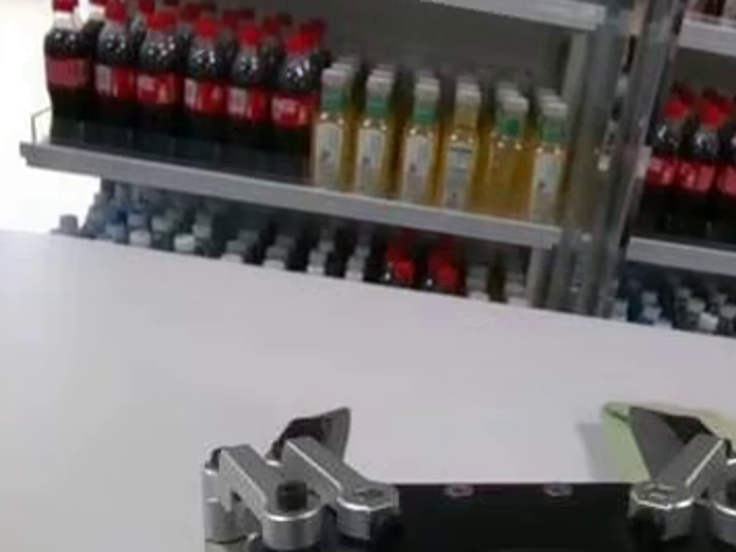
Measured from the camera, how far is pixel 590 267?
1020 mm

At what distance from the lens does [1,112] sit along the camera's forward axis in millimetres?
1811

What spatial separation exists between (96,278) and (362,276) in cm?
69.7

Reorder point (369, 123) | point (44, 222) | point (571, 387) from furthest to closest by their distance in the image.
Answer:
point (44, 222)
point (369, 123)
point (571, 387)

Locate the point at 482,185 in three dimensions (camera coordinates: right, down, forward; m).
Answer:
(0.196, -0.154, 1.135)

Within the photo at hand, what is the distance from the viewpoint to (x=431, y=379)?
49.3 centimetres

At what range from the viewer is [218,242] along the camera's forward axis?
128.1 centimetres

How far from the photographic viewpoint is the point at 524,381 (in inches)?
19.88

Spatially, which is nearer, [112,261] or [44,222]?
[112,261]

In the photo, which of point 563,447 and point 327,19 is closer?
point 563,447

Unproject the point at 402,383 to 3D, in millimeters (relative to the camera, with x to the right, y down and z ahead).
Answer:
(25, 76, 484)

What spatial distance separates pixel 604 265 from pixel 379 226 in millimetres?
496

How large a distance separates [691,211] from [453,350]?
0.775m

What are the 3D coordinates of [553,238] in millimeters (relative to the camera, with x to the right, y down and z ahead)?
(313, -62, 1117)

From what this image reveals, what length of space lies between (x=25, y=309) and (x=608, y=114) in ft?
2.623

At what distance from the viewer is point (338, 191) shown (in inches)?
45.24

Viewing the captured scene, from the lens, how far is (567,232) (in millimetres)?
1094

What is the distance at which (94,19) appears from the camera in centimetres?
113.3

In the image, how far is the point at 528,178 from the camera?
3.666ft

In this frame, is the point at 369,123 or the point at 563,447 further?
the point at 369,123

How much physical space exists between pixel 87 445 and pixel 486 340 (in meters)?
0.300

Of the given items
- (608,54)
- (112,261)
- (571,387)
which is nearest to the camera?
(571,387)

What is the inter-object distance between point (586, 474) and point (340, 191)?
2.640 ft
